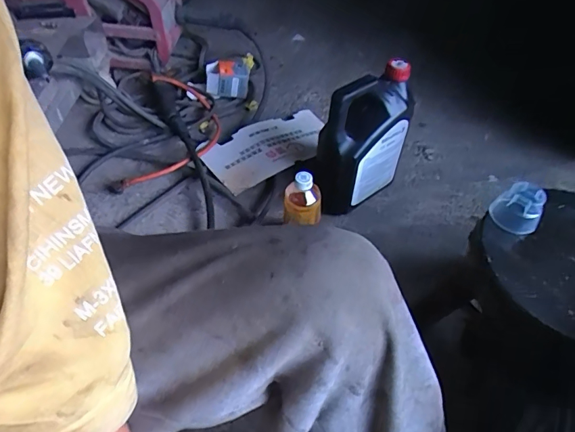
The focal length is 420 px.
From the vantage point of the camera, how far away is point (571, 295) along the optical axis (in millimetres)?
521

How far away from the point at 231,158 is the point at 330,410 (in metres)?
0.776

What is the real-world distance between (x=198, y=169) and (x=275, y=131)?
0.258 meters

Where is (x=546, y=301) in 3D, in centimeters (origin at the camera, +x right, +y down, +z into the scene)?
(31.8, 10.5, 52.1)

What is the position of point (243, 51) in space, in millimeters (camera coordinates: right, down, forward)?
(-133, -501, 1292)

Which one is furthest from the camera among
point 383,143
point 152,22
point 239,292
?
point 152,22

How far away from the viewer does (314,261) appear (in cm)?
30.1

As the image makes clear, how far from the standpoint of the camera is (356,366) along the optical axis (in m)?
0.324

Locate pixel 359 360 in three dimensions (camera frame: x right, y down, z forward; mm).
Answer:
(54, 109, 320)

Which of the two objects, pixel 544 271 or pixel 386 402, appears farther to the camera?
pixel 544 271

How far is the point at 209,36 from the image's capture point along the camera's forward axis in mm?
1411

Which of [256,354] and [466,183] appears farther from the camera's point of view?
[466,183]

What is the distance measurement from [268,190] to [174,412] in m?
0.711

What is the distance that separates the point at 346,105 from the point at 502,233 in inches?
13.04

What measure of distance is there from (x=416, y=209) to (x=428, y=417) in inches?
25.83

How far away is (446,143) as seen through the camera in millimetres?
1149

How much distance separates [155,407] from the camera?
343 mm

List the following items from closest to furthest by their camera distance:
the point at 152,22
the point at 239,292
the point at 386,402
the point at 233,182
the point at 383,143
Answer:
1. the point at 239,292
2. the point at 386,402
3. the point at 383,143
4. the point at 233,182
5. the point at 152,22

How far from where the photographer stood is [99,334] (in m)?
0.270

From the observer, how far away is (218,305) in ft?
0.990

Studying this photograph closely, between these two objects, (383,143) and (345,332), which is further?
(383,143)

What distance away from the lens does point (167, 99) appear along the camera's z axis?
115.7cm
